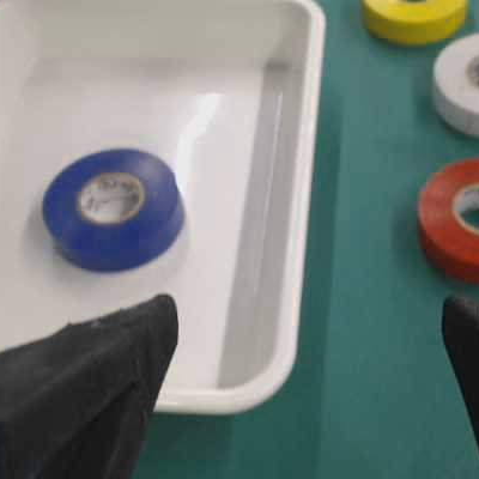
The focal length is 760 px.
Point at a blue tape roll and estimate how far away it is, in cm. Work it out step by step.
Location: (113, 210)
Edges: (49, 229), (179, 191)
Span in pixels = √((179 - 49)² + (229 - 191)²) = 135 px
Actual span ≈ 7.2 cm
Distance = focal length · actual span / span in pixels = 760 · 7.2 / 135 = 40.5 cm
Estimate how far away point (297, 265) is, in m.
0.364
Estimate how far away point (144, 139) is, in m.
0.474
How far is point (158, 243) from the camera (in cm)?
41.4
